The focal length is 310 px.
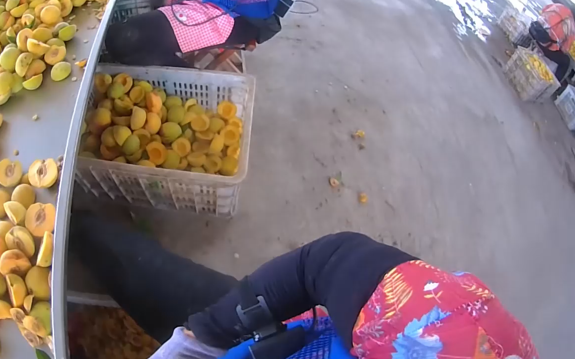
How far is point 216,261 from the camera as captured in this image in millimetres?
861

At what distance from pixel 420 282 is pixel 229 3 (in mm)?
848

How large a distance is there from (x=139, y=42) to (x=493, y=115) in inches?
73.34

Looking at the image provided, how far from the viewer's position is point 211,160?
0.889 m

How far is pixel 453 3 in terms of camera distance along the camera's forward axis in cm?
237.5

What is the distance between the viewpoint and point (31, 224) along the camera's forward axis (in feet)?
1.252

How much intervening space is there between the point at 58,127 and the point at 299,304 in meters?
0.587

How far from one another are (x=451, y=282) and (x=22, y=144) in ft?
2.506

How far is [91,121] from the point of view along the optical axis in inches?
28.15

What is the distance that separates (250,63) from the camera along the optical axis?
126.6cm

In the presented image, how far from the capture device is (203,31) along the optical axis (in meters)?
0.775

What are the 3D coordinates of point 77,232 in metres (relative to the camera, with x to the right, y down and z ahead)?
(-0.646, 0.178, 0.777)

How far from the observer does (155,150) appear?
2.522 ft

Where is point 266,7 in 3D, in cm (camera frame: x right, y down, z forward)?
(-5.0, -53.8, 84.6)

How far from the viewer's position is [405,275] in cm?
21.2

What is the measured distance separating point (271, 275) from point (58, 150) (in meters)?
0.498

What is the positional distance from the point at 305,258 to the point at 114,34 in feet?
2.666

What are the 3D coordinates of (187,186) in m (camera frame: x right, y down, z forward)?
(-0.250, 0.019, 0.738)
